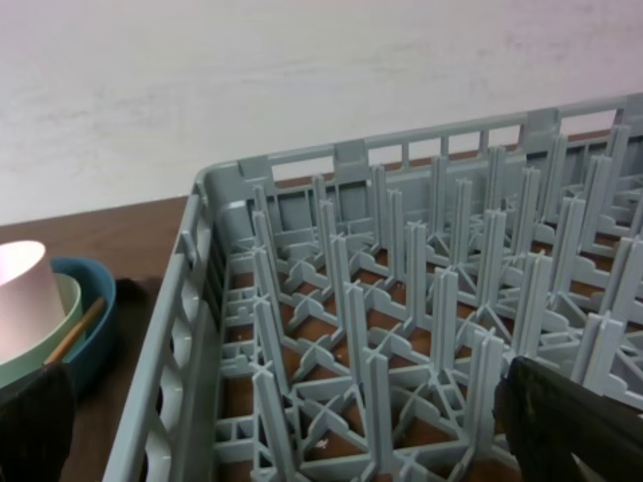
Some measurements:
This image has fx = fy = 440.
camera depth of the spot at (346, 257): 0.299 metres
nearer of the spot at (561, 319) and the spot at (67, 411): The spot at (67, 411)
estimated depth of the spot at (596, 186): 0.370 metres
